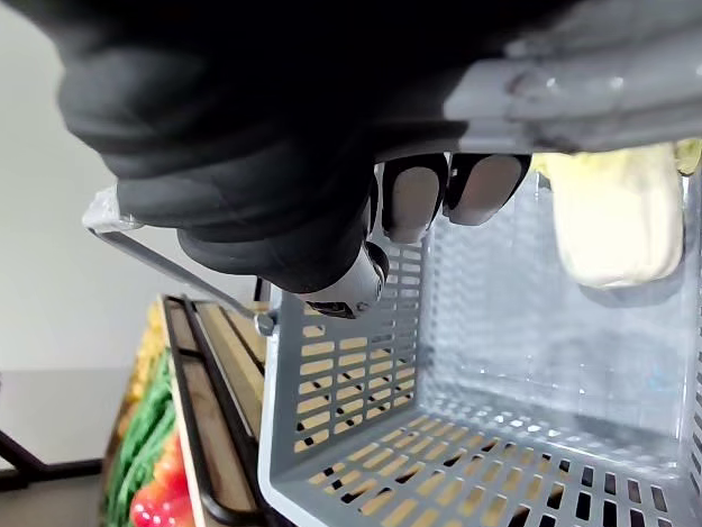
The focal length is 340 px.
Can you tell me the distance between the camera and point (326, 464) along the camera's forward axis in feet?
0.905

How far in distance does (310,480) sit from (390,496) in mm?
63

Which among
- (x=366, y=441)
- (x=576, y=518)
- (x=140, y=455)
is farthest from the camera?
(x=140, y=455)

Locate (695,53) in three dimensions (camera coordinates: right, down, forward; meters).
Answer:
(0.050, -0.031, 0.050)

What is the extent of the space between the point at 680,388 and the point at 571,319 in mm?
81

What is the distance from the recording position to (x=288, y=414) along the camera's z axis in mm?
265

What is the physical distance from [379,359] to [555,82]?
312 mm

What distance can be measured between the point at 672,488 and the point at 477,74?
30.1 cm

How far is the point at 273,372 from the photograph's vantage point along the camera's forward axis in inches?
10.23

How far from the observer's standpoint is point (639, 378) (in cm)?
25.5

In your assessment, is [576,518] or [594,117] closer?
[594,117]

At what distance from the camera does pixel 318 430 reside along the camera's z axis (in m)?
0.284

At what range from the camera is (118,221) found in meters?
0.143

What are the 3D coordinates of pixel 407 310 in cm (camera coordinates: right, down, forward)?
(6.1, 5.2, 37.2)

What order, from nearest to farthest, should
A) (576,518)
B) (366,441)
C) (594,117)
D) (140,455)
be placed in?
(594,117), (576,518), (366,441), (140,455)

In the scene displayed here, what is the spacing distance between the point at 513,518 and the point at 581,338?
0.494 feet

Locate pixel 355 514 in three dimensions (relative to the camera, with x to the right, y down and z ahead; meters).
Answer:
(0.003, 0.171, 0.224)

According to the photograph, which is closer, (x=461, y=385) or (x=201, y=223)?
(x=201, y=223)

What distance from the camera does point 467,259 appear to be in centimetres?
35.2

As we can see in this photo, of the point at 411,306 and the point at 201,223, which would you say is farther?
the point at 411,306

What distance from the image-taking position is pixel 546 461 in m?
0.258

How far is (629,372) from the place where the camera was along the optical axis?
259 millimetres

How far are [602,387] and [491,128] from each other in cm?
29.0
